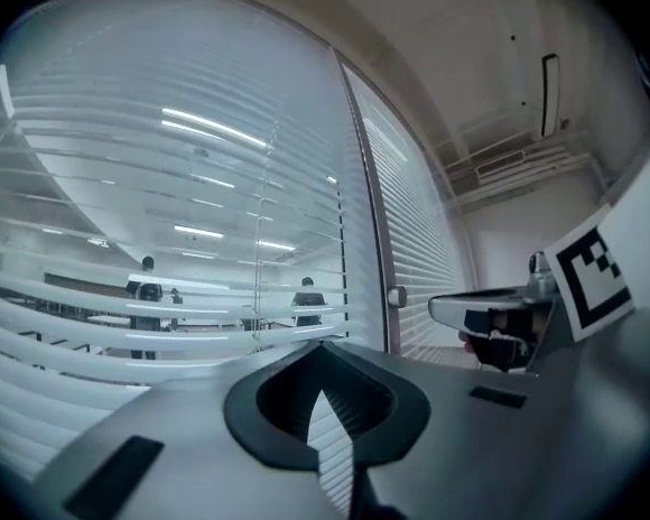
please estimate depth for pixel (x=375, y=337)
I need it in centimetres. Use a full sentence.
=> The depth at pixel (x=375, y=337) is 20.4 centimeters.
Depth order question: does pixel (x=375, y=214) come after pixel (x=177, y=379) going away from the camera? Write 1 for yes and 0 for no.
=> 1
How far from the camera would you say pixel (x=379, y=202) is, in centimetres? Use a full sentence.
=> Along the camera's viewing axis, pixel (x=379, y=202) is 26.5 centimeters out.
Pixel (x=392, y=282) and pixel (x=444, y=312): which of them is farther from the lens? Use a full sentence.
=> Measured from the camera, the farther of pixel (x=392, y=282) and pixel (x=444, y=312) is pixel (x=392, y=282).
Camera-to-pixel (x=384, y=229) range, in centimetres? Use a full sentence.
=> In camera coordinates, pixel (x=384, y=229) has a depth of 25.5 centimeters.
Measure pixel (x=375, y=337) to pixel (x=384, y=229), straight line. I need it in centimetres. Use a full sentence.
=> Pixel (x=375, y=337) and pixel (x=384, y=229) are 16.0 centimeters apart.
